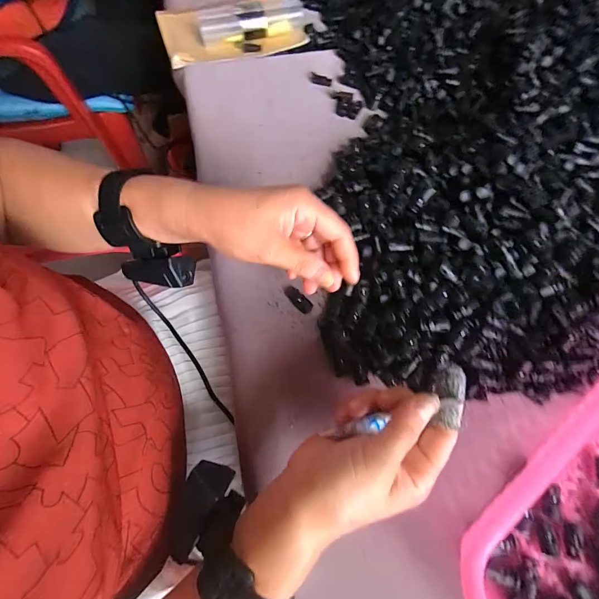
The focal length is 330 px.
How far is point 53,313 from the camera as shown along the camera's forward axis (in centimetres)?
20.4

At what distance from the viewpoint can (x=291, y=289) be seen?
347 millimetres

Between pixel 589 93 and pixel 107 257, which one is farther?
pixel 107 257

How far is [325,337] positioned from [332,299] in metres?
0.039

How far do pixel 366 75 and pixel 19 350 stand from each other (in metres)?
0.505

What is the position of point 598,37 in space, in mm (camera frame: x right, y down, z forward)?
(335, -295, 370)

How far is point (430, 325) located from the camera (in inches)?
11.91

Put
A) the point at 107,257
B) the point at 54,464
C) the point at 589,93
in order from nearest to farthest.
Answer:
the point at 54,464, the point at 589,93, the point at 107,257

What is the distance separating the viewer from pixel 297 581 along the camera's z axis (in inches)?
8.20

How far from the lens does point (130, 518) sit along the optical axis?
24.6cm

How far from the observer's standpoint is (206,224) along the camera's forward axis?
24.7 centimetres

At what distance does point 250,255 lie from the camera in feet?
0.814

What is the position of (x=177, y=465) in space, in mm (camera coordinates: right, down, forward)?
(-107, 145, 288)

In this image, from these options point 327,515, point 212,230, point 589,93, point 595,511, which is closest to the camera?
point 327,515

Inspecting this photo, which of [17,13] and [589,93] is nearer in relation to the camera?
[589,93]

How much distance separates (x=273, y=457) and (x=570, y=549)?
250 mm

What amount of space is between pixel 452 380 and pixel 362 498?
10.4cm

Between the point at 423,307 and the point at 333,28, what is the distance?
0.512 meters

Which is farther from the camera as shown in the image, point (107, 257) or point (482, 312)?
point (107, 257)

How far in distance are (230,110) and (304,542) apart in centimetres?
49.4

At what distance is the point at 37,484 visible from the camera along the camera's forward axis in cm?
16.2

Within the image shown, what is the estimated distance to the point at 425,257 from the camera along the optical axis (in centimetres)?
32.4

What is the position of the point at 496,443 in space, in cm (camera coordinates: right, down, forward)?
(18.0, 13.2, 30.2)
